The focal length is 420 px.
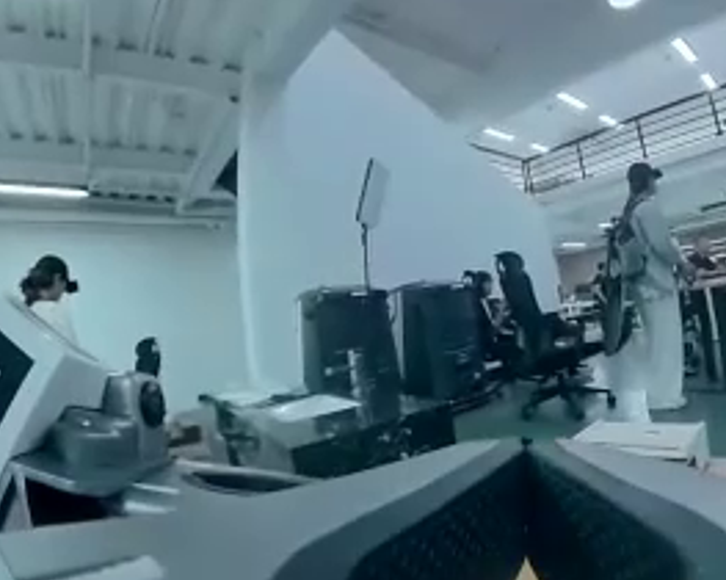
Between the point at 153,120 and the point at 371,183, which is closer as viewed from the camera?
the point at 371,183

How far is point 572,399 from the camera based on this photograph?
8.251 ft

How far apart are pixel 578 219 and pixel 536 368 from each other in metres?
4.546

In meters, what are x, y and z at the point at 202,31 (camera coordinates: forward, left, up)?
(2.395, 1.080, 1.506)

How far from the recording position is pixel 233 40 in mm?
2486

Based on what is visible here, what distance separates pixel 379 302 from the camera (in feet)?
9.527

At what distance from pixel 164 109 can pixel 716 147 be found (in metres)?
6.438

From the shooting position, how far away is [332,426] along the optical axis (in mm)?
1179

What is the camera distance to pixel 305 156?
2820 mm

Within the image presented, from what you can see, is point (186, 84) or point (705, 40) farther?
point (705, 40)

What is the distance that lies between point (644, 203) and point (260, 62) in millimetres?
2453

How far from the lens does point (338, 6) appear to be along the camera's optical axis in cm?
185.7

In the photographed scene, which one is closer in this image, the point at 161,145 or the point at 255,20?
the point at 255,20

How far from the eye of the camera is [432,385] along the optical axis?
3055mm

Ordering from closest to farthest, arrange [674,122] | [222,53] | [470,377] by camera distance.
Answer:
[222,53] → [470,377] → [674,122]

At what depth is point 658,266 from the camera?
6.328 feet

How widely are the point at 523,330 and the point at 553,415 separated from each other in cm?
60.9

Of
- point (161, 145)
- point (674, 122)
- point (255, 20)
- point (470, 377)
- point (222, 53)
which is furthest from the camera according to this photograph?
point (674, 122)

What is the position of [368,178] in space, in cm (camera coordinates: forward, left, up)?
(249.8, -1.4, 66.1)

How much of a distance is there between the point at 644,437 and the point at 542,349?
188.5 centimetres

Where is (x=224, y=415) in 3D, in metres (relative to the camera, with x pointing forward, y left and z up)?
(1.752, 0.563, -0.496)

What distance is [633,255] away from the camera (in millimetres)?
1999

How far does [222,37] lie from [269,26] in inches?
16.73
